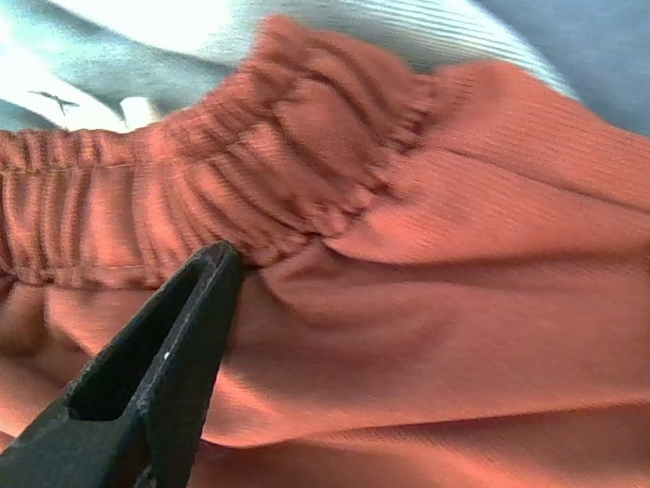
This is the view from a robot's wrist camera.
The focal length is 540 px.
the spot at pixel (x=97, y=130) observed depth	14.0 cm
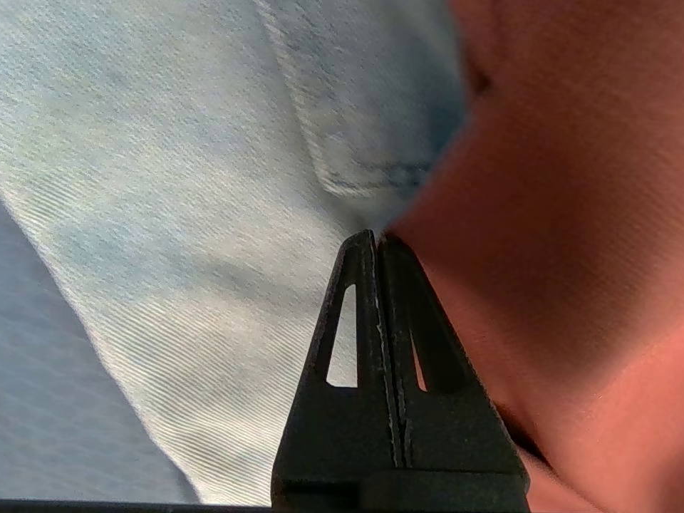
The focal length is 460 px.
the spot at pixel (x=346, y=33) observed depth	11.6 cm
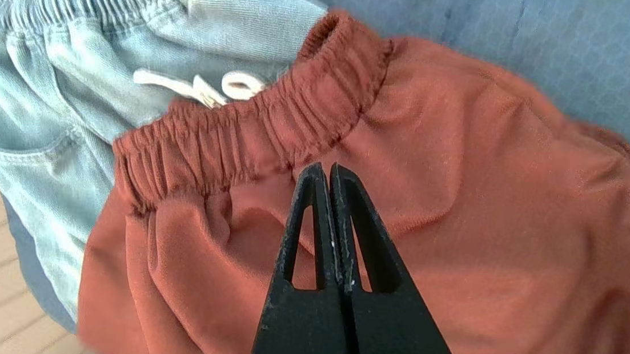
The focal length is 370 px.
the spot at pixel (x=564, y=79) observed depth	18.9 cm
